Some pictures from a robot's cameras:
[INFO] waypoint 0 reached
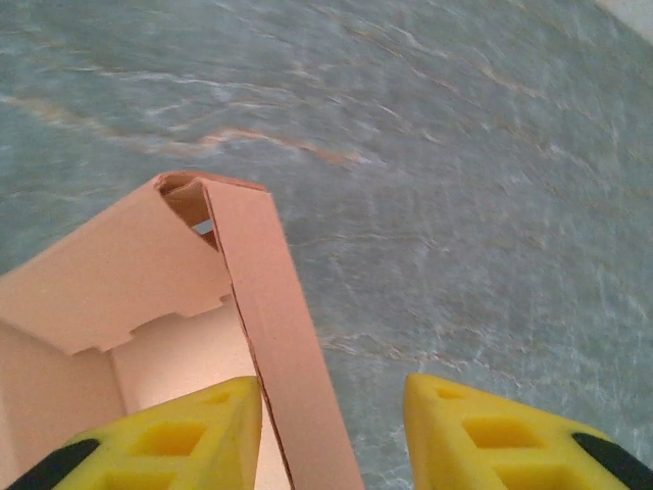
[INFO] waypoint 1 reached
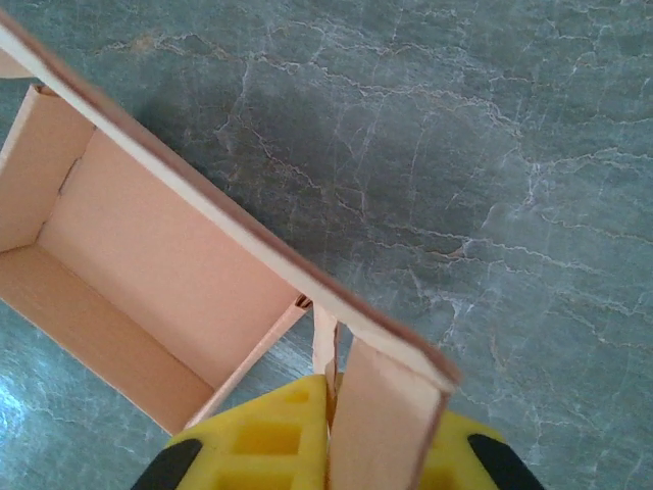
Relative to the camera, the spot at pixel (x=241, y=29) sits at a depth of 19.7 centimeters.
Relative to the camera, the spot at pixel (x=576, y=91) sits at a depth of 16.8 centimeters.
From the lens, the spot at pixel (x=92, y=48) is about 21.8 centimeters away.
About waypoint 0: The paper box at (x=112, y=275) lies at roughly 12.3 centimeters from the camera.
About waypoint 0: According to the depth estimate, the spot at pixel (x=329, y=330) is 19.8 centimeters from the camera.
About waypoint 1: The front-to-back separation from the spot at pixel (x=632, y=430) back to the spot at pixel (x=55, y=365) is 7.9 centimeters.
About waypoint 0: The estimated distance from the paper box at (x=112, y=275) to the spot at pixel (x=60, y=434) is 7.0 centimeters.
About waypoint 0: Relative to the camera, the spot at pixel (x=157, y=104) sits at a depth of 19.9 centimeters.
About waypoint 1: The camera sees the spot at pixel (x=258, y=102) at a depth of 20.2 centimeters.
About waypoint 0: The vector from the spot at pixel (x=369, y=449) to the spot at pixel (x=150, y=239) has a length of 14.5 centimeters.
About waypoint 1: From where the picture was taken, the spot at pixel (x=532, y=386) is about 19.5 centimeters away.
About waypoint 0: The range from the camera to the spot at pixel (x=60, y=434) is 14.4 centimeters.
